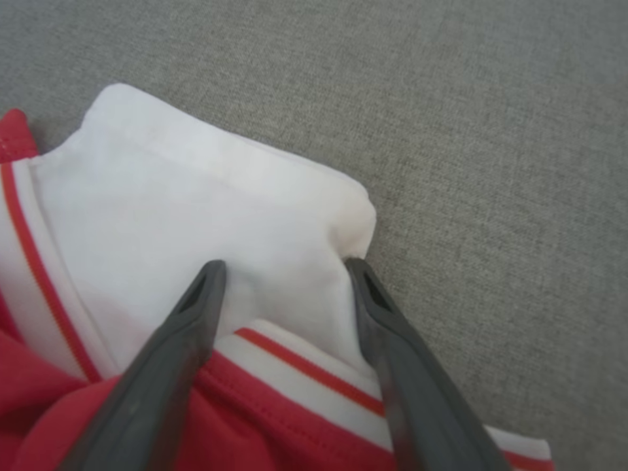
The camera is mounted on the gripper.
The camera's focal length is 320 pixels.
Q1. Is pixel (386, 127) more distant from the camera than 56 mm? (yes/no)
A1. Yes.

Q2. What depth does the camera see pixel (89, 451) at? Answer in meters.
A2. Roughly 0.051 m.

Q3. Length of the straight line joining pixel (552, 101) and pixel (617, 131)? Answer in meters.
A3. Roughly 0.031 m.

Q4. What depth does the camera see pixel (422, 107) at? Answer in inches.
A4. Roughly 4.6 in.

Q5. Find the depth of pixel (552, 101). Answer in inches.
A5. Roughly 5.2 in.

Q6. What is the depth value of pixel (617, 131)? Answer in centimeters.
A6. Roughly 13.3 cm.

